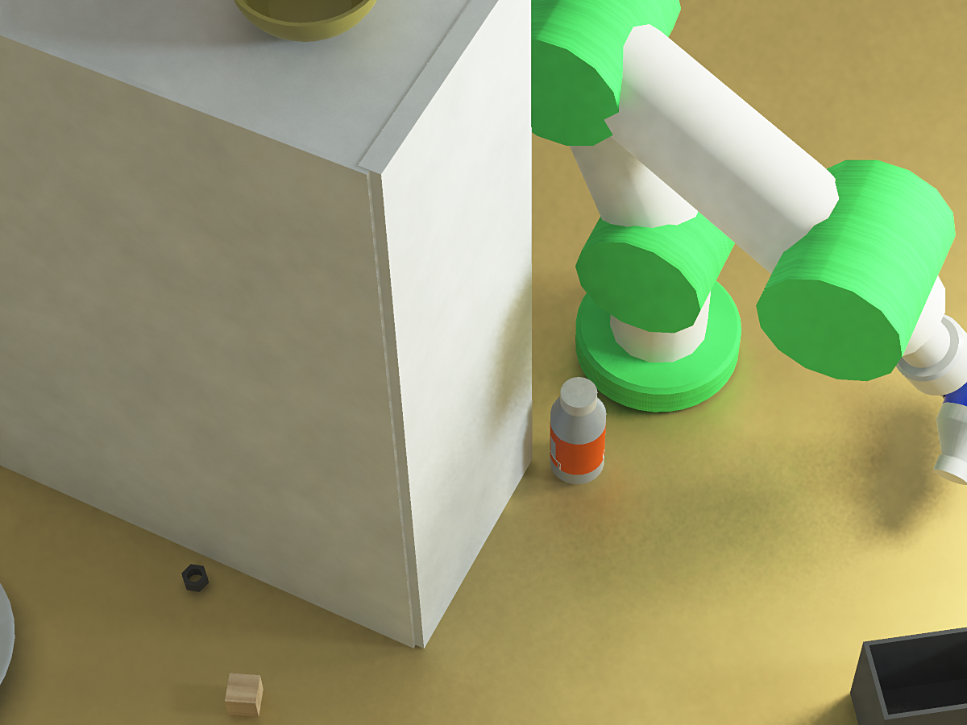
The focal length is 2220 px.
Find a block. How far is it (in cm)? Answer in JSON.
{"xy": [243, 694], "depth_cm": 174.4}
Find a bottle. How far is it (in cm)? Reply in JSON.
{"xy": [577, 432], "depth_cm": 181.5}
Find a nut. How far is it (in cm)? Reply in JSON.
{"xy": [192, 572], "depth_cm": 183.0}
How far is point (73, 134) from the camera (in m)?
1.418
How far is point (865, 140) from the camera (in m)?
2.086
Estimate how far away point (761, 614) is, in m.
1.803
